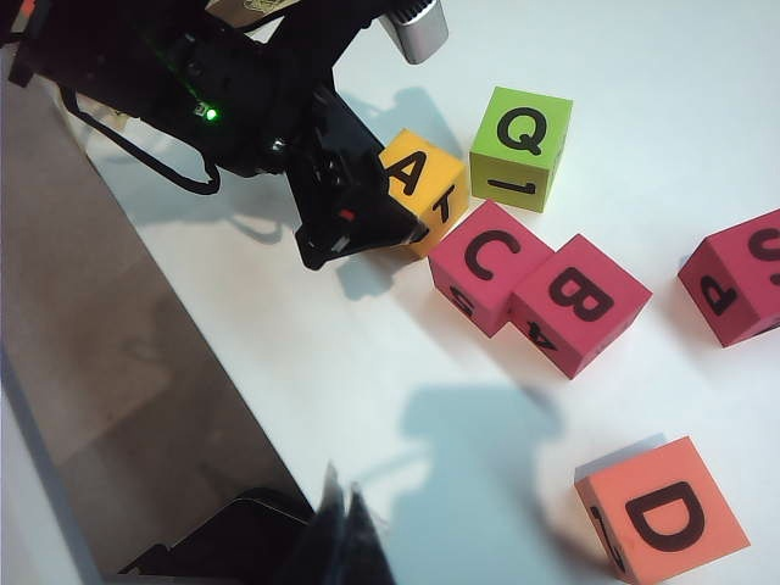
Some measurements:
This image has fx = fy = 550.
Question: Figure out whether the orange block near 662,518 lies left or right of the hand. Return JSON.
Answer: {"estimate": "right"}

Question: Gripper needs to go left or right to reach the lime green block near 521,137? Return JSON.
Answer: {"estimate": "right"}

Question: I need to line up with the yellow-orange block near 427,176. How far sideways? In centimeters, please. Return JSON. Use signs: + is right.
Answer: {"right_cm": 2.2}

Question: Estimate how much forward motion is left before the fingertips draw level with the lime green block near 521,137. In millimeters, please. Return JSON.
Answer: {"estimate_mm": 277}

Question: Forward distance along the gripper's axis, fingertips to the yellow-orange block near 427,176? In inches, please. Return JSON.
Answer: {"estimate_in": 10.3}

